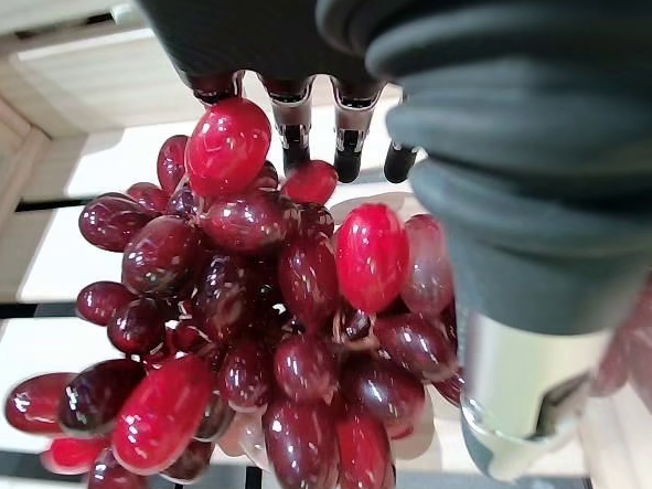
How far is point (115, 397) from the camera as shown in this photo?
0.104m

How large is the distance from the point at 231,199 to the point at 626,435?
166 mm

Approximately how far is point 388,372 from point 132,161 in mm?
251

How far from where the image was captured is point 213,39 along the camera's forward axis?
79 millimetres

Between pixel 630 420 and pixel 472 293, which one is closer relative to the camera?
pixel 472 293

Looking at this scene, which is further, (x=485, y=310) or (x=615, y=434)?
(x=615, y=434)

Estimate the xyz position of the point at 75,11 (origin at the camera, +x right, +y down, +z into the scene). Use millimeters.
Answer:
(-152, -141, 213)

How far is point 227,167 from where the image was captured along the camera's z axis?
0.105 m

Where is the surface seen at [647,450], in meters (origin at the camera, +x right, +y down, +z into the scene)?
(0.112, 0.072, 0.117)

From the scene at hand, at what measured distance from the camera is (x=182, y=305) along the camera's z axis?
0.389 feet

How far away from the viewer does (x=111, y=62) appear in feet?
0.770

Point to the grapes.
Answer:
(262, 326)

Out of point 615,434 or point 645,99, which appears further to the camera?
point 615,434

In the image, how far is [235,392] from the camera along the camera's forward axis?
0.362 ft

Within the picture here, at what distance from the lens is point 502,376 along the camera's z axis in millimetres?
65

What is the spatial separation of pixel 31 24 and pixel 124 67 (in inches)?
2.10

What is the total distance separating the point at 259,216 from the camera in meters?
0.109

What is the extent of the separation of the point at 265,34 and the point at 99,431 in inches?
4.72
